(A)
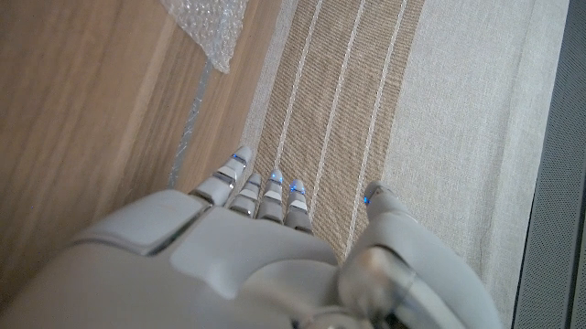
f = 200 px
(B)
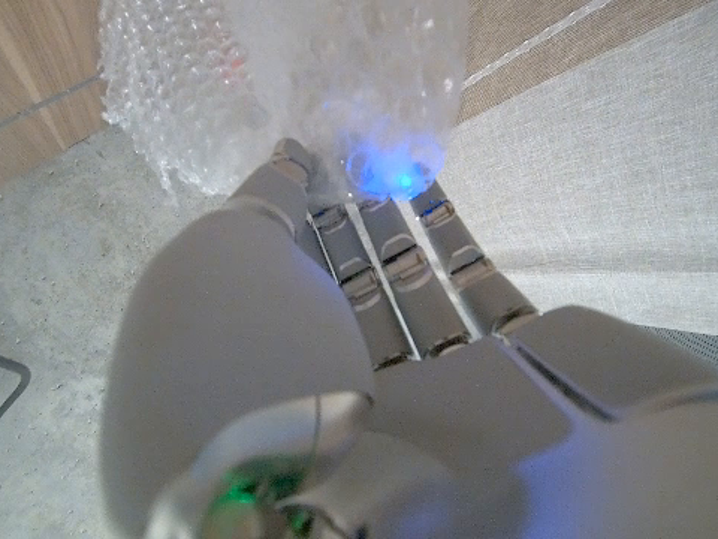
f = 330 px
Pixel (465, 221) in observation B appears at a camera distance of 78.1 centimeters.
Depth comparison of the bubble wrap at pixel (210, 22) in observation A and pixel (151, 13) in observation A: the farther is the bubble wrap at pixel (210, 22) in observation A.
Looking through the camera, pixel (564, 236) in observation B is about 64.2 centimeters away.
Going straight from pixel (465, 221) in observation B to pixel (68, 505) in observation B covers 99.2 centimeters.
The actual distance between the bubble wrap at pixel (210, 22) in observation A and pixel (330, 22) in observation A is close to 43.2 centimeters.
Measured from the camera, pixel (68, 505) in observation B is 60.6 centimeters away.
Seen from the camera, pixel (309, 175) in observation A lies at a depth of 50.4 centimeters.
